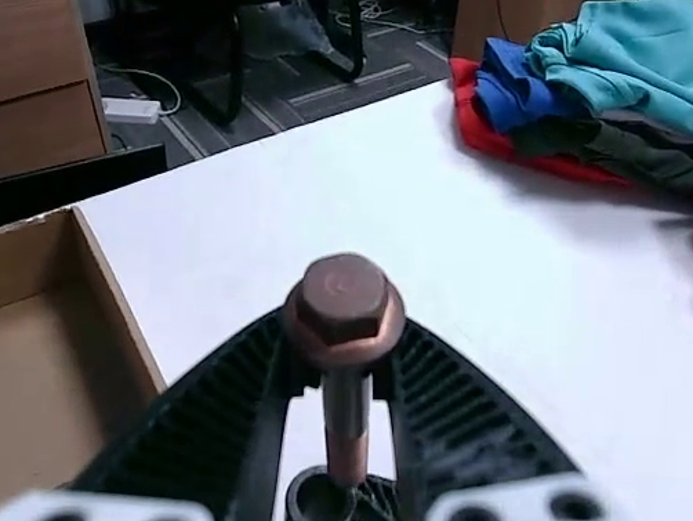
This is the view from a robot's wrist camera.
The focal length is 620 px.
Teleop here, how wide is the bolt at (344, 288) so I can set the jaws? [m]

0.017

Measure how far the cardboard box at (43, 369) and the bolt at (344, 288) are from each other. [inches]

10.7

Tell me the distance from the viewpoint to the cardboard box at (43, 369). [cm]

32.3

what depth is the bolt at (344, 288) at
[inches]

4.7

